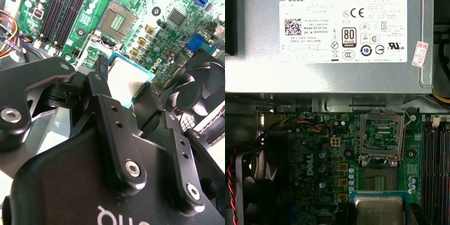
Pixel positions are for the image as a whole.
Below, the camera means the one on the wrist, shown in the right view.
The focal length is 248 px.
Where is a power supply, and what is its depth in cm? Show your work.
Pixel: (327, 35)
Endpoints: (237, 35), (432, 36)
Size in the image = √((432 − 237)² + (36 − 35)²) = 195 px
Physical size ≈ 11.9 cm
Distance = focal length × physical size / size in the image = 248 × 11.9 / 195 = 15.1 cm
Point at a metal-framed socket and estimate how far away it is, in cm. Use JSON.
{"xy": [382, 136], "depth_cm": 29.6}
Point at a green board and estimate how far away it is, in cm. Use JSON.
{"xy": [321, 167], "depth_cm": 29.1}
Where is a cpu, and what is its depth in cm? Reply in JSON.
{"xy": [378, 221], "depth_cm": 15.6}
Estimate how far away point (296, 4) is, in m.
0.149
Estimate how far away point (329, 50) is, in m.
0.151
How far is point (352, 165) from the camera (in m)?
0.298
